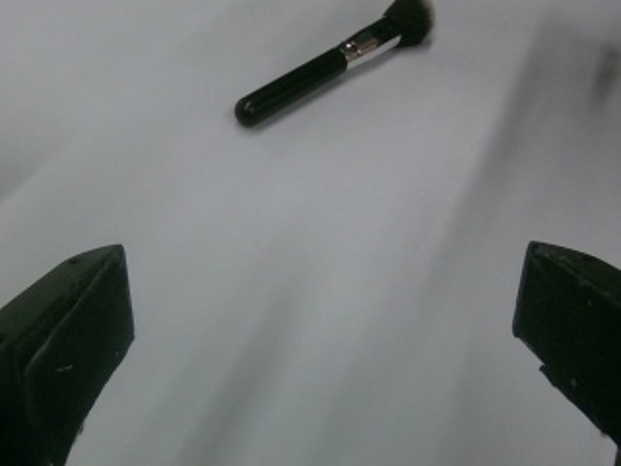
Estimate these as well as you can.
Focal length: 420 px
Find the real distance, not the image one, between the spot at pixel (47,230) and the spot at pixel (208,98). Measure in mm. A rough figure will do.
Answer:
116 mm.
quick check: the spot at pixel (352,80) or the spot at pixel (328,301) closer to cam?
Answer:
The spot at pixel (328,301).
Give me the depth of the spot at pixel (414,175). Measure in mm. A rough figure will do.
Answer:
239 mm.
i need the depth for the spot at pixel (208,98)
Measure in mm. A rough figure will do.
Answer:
246 mm.
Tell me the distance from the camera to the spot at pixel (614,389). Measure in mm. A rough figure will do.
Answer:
70 mm.
